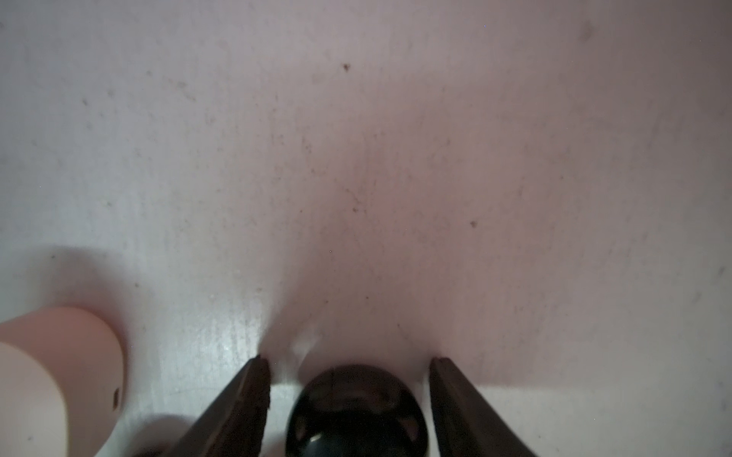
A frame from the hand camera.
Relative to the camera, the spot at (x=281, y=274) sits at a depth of 3.5 in.
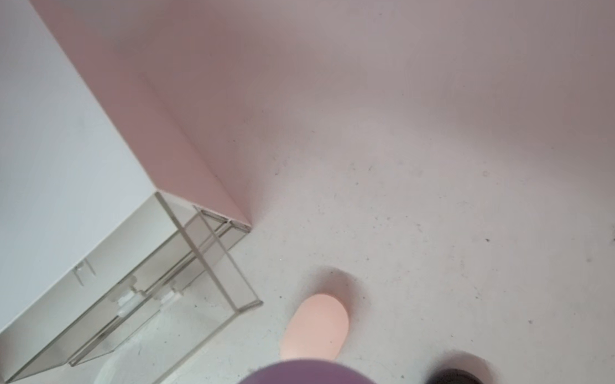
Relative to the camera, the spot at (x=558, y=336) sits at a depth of 10.2 in.
